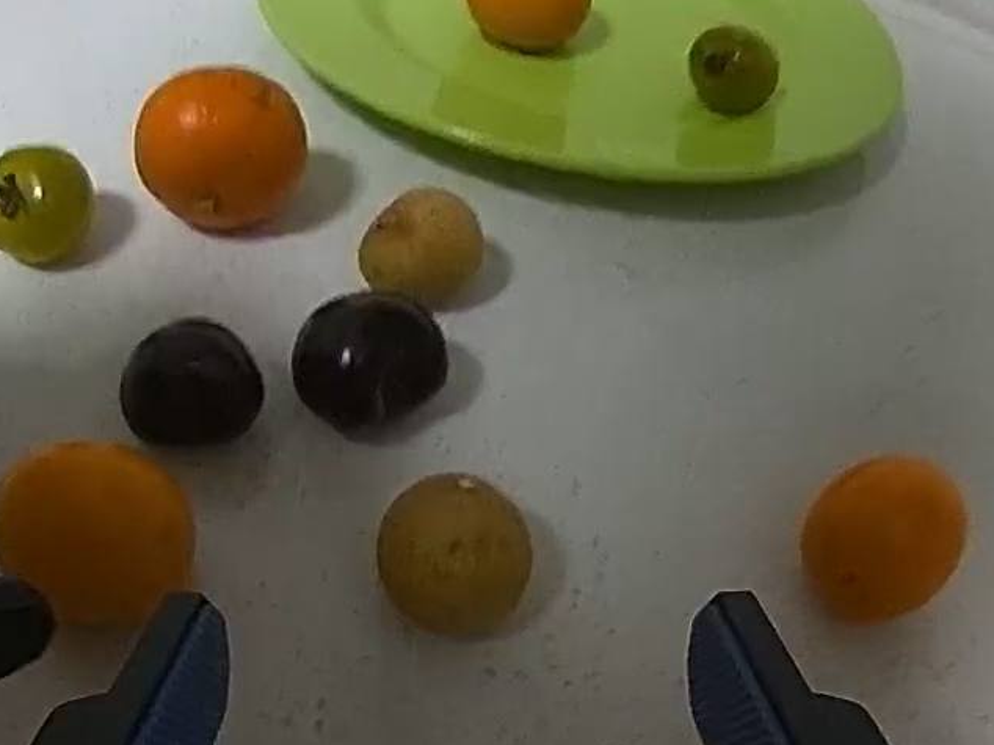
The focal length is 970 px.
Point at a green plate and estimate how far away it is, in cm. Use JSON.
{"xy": [838, 88], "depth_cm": 28.7}
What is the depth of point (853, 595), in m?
0.17
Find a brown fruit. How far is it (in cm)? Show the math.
Pixel: (453, 551)
Endpoints: (446, 638), (464, 474)
Span in pixels = sqrt((464 - 446)**2 + (638 - 474)**2) = 165 px
Actual span ~ 2.8 cm
Depth = focal length * actual span / span in pixels = 970 * 2.8 / 165 = 16.5 cm
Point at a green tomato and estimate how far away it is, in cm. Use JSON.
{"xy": [38, 206], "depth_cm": 20.7}
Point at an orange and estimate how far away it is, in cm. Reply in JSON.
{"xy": [93, 530], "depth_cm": 14.7}
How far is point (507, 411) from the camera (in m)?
0.21
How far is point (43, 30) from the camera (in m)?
0.30
